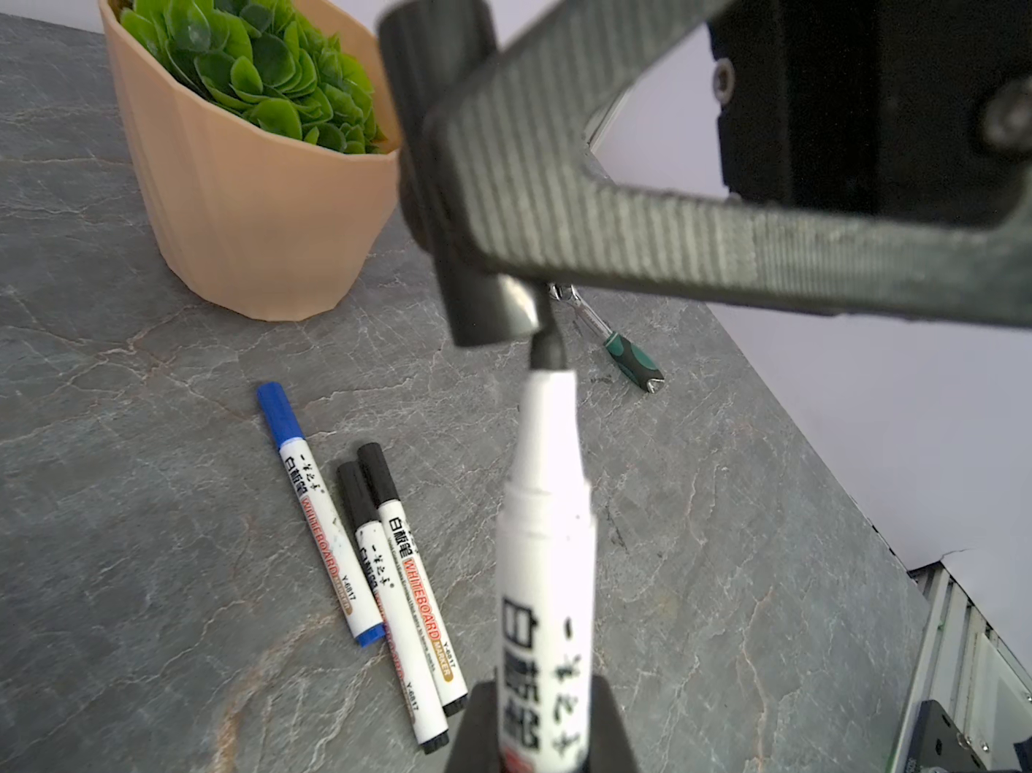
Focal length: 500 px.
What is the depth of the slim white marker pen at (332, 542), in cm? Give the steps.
Physical size: about 13.7 cm
Opposite edges: (268, 382), (373, 642)
Size in pixels = sqrt((373 - 268)^2 + (642 - 382)^2) = 280 px
Distance from the camera = focal length * physical size / size in pixels = 500 * 13.7 / 280 = 24.5 cm
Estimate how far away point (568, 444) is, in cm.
6.4
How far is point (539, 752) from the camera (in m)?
0.07
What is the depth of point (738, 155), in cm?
9.1
